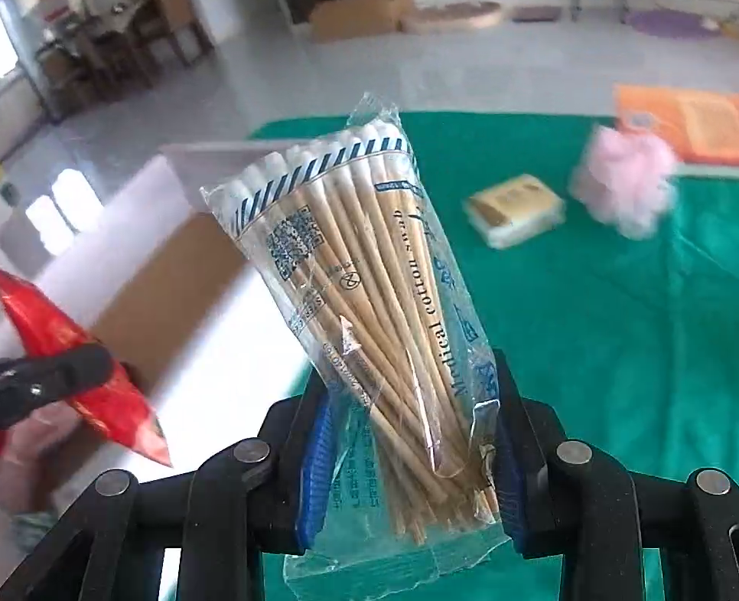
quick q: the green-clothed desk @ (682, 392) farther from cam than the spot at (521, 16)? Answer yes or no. No
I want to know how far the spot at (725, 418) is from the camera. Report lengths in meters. About 0.24 m from the camera.
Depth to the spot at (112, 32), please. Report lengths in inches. Maybe 123 in.
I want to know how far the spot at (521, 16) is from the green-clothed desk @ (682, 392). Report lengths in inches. Roughly 100 in.
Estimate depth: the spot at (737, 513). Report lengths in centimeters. 6 cm from the camera.
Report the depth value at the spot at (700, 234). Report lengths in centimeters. I'd say 33 cm.
